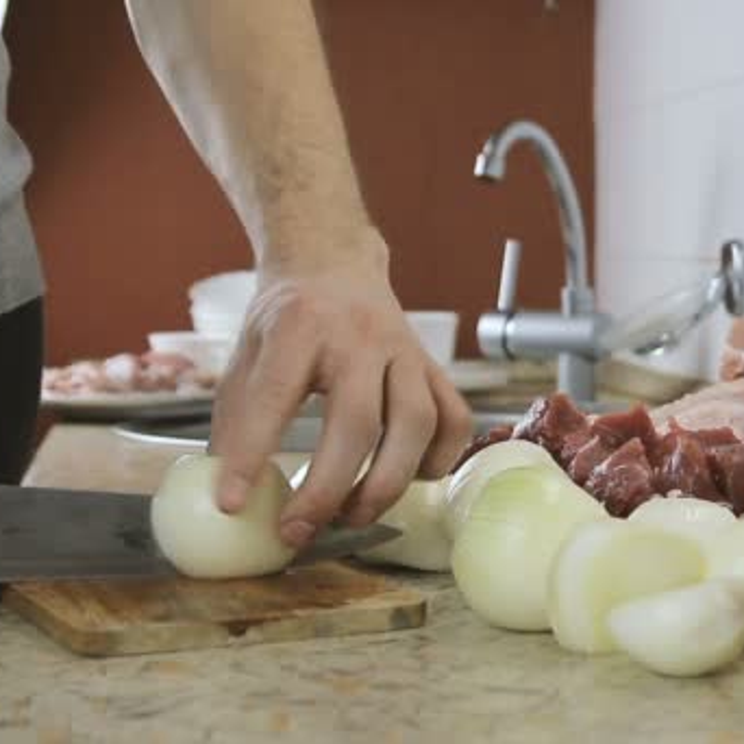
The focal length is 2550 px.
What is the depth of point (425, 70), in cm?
289.4
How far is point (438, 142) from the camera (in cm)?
290.2
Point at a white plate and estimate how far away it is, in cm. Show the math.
Position in the image: (129, 405)
Edges: (42, 405), (214, 399)
Span in the image = √((214 - 42)² + (405 - 399)²) = 172 px
True span ≈ 15.6 cm
Distance from the camera = focal length · true span / span in the image = 2550 · 15.6 / 172 = 231.3 cm
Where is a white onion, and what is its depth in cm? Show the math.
Position in the image: (516, 544)
Edges: (484, 618), (551, 468)
Span in the image = √((551 - 484)² + (618 - 468)²) = 164 px
True span ≈ 8.7 cm
Distance from the camera = focal length · true span / span in the image = 2550 · 8.7 / 164 = 135.3 cm
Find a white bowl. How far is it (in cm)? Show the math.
Position in the image: (194, 349)
Edges: (146, 336), (227, 355)
Span in the image = √((227 - 146)² + (355 - 336)²) = 83 px
True span ≈ 8.0 cm
Distance from the camera = focal length · true span / span in the image = 2550 · 8.0 / 83 = 245.8 cm
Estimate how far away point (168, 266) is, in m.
2.862
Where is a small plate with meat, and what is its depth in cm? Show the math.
Position in the image: (129, 388)
Edges: (42, 390), (214, 386)
Span in the image = √((214 - 42)² + (390 - 386)²) = 172 px
True span ≈ 15.9 cm
Distance from the camera = focal length · true span / span in the image = 2550 · 15.9 / 172 = 235.7 cm
